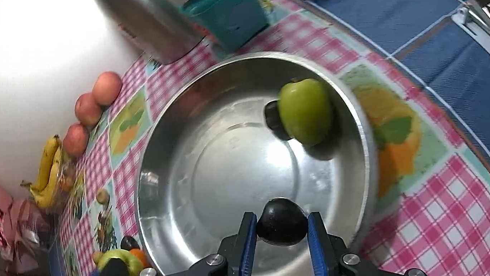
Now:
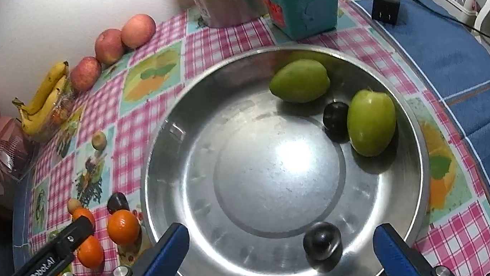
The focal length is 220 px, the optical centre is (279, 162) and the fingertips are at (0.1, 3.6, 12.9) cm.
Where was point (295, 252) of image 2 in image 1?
[273, 252]
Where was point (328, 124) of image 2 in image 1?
[271, 125]
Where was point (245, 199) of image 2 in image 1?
[220, 214]
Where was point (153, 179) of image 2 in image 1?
[145, 219]
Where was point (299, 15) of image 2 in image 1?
[224, 29]
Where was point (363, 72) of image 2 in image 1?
[290, 63]
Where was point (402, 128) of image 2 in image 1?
[339, 105]
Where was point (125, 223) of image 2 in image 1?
[137, 259]
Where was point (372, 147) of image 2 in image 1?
[310, 136]
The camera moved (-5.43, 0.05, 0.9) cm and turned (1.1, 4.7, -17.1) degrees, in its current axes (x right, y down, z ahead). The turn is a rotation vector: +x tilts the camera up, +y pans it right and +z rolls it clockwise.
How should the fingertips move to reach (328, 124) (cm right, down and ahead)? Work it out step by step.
Match in image 1: (271, 125)
Lens distortion: small
With the camera's turn undone = (271, 125) rotated by (-1.1, -4.7, 17.1) degrees = (264, 126)
Parallax in x = 264 − 328 = -64 px
Pixels from centre = 264 − 279 = -15 px
Depth = (focal length × move right − pixels from centre × move ahead) ÷ parallax = (220 × (-5.43) − (-15) × 0.9) ÷ (-64) = (-1194.6 − (-13.5)) ÷ (-64) = -1181.1 ÷ (-64) = 18.5 cm
Right of the camera ≈ 4.2 cm
Down from the camera ≈ -3.3 cm
Offset = (right, down, depth) − fingertips = (4.2, -3.3, 18.5) − (0.1, 3.6, 12.9) = (4.1, -6.9, 5.6) cm
If I closed now, would that point be between the fingertips? no
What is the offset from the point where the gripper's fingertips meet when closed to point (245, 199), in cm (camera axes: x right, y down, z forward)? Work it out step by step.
Match in image 1: (220, 214)
Lens distortion: small
With the camera's turn undone = (220, 214) rotated by (-1.1, -4.7, 17.1) degrees = (186, 197)
Parallax in x = 186 − 245 = -59 px
Pixels from centre = 186 − 279 = -93 px
Depth = (focal length × move right − pixels from centre × move ahead) ÷ parallax = (220 × (-5.43) − (-93) × 0.9) ÷ (-59) = (-1194.6 − (-83.7)) ÷ (-59) = -1110.9 ÷ (-59) = 18.8 cm
Right of the camera = (x − centre x) × depth ÷ focal length = (245 − 279) × 18.8 ÷ 220 = -2.9 cm
Down from the camera = (y − centre y) × depth ÷ focal length = (199 − 162) × 18.8 ÷ 220 = 3.2 cm
Offset = (right, down, depth) − fingertips = (-2.9, 3.2, 18.8) − (0.1, 3.6, 12.9) = (-3.0, -0.4, 5.9) cm
If I closed now, would that point be between the fingertips? no
